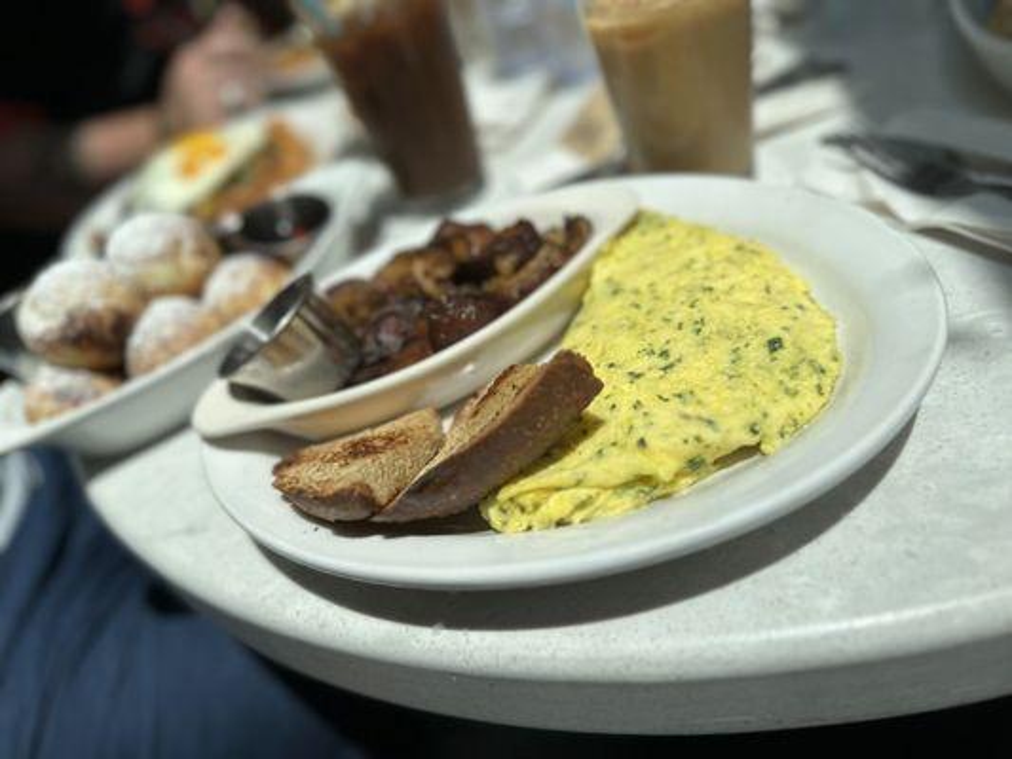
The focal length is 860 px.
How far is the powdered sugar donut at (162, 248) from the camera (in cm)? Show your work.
Edges: (104, 253), (221, 253)
Physical size ~ 7.2 cm
Apparent size = 221 - 104 = 117 px
Depth = focal length * physical size / apparent size = 860 * 7.2 / 117 = 52.9 cm
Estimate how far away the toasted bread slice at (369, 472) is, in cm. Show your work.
Edges: (276, 489), (445, 434)
Physical size ~ 6.7 cm
Apparent size = sqrt((445 - 276)**2 + (489 - 434)**2) = 178 px
Depth = focal length * physical size / apparent size = 860 * 6.7 / 178 = 32.4 cm
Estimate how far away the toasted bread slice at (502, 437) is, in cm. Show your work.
Edges: (381, 522), (580, 353)
Physical size ~ 8.7 cm
Apparent size = sqrt((580 - 381)**2 + (522 - 353)**2) = 261 px
Depth = focal length * physical size / apparent size = 860 * 8.7 / 261 = 28.7 cm
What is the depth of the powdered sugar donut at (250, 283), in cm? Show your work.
Edges: (276, 261), (221, 319)
Physical size ~ 4.7 cm
Apparent size = sqrt((276 - 221)**2 + (319 - 261)**2) = 80 px
Depth = focal length * physical size / apparent size = 860 * 4.7 / 80 = 50.5 cm
